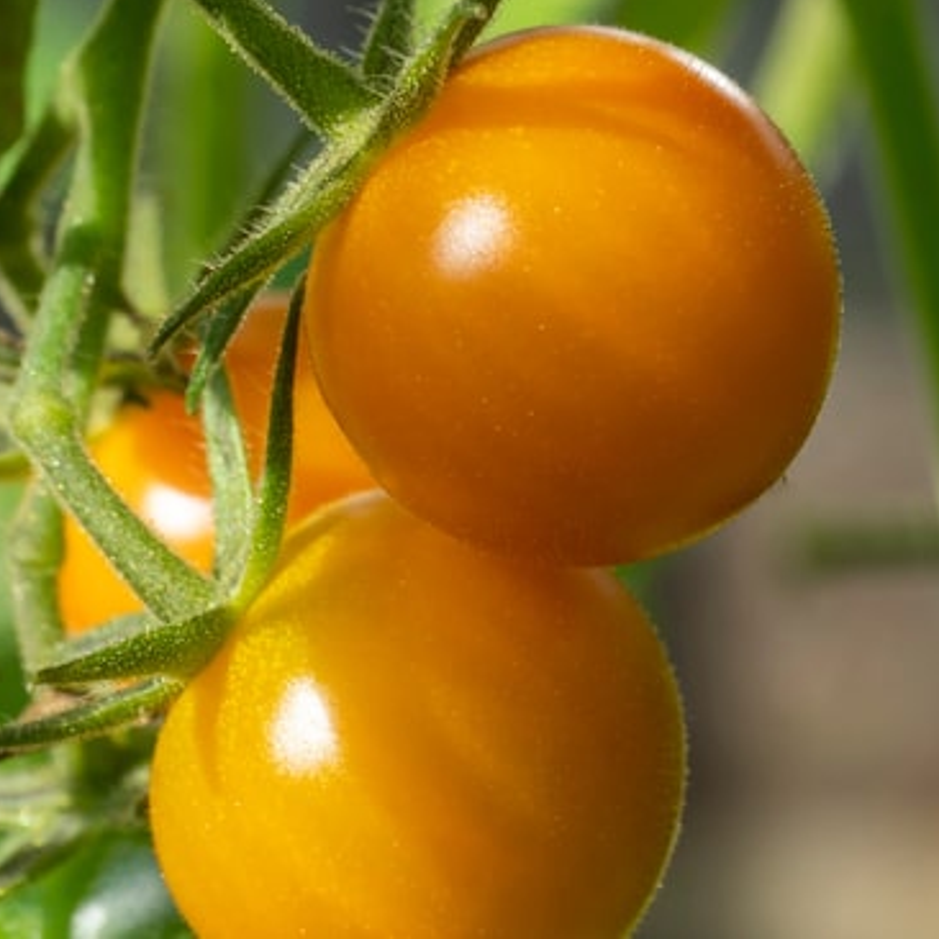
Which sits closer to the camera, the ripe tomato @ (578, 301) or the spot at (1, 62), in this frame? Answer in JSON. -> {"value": "ripe tomato @ (578, 301)"}
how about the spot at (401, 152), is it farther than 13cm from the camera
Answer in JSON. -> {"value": true}
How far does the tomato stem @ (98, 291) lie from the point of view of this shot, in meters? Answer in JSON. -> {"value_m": 0.208}
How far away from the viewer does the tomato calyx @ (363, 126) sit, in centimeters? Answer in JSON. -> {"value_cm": 19.3}
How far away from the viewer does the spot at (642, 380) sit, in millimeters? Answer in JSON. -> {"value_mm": 187}
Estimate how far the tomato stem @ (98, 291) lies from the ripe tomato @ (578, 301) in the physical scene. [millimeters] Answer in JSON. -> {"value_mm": 33}
